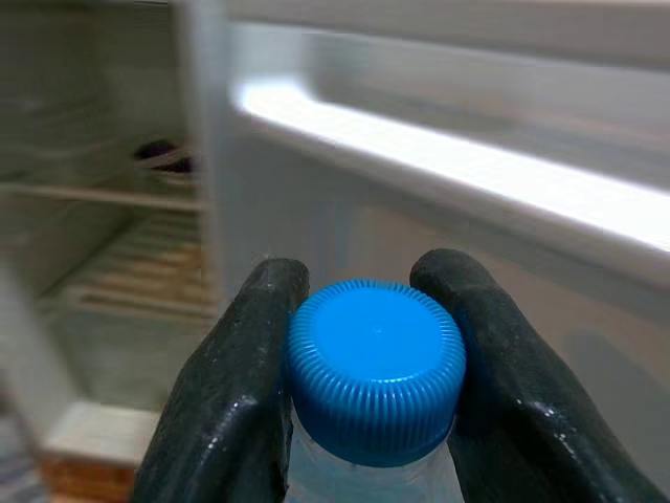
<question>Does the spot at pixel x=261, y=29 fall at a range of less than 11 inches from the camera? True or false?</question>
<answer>true</answer>
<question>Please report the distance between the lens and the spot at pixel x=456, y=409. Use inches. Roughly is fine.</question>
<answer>3</answer>
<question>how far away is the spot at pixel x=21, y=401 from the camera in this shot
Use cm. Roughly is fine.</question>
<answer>61</answer>
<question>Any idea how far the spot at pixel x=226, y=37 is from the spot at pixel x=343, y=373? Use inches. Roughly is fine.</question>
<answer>7</answer>
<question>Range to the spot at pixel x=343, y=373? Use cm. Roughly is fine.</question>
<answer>6</answer>
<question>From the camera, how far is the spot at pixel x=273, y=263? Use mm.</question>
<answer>85</answer>
